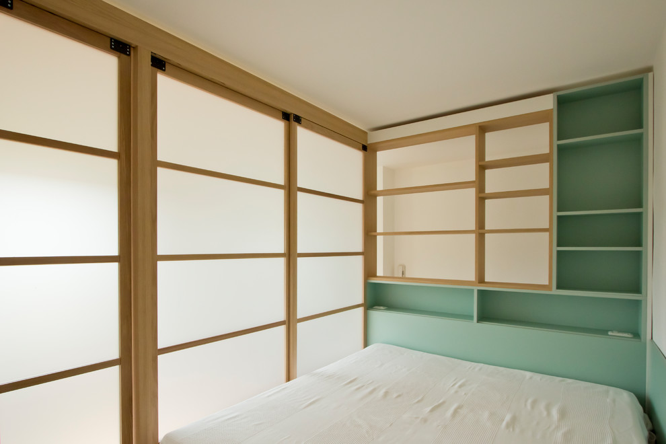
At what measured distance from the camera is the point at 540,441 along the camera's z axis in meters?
1.52

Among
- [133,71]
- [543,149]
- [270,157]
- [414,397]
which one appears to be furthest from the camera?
[543,149]

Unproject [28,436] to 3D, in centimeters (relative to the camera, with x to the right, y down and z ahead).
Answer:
(-114, 80, 135)

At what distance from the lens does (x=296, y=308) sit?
2.50m

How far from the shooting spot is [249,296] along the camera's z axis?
219cm

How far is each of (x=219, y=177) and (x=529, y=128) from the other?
8.33ft

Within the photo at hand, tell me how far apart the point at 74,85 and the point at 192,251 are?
89cm

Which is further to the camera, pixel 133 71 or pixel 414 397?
pixel 414 397

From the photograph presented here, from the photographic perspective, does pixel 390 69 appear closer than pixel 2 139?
No

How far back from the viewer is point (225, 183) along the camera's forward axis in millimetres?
2086

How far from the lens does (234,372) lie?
2.08 metres

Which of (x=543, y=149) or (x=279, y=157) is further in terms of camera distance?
(x=543, y=149)

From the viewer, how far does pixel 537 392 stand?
2.02 m

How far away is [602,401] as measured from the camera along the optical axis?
1.89m

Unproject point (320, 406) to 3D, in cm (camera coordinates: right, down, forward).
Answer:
(-6, 95, 185)

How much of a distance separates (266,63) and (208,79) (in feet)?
1.18

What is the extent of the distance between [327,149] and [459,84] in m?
1.07

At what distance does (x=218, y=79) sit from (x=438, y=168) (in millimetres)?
3196

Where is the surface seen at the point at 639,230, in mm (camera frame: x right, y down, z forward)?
(1970, 54, 2307)

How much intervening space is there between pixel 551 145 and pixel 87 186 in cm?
268

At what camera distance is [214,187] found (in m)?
2.02

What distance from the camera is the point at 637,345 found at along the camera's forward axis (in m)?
2.15

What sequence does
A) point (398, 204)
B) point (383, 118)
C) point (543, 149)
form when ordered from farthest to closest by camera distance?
point (398, 204) > point (543, 149) > point (383, 118)
